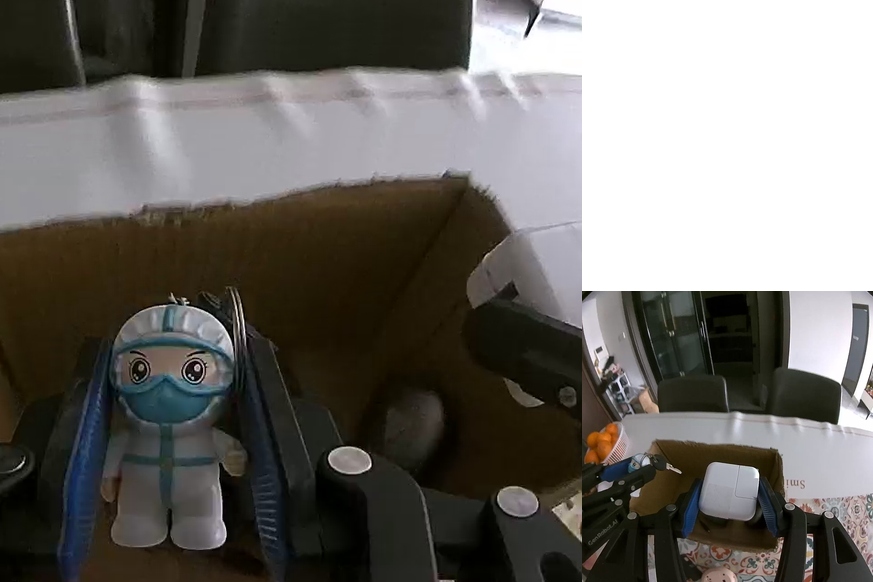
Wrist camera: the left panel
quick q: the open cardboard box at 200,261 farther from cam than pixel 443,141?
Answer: No
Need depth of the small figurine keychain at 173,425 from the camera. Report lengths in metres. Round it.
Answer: Roughly 0.10m.
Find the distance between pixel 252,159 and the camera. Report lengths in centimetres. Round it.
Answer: 44cm from the camera.
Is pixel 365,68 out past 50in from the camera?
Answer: No
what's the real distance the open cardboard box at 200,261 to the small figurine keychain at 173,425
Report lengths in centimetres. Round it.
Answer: Just about 13cm.
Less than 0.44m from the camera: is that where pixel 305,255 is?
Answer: Yes
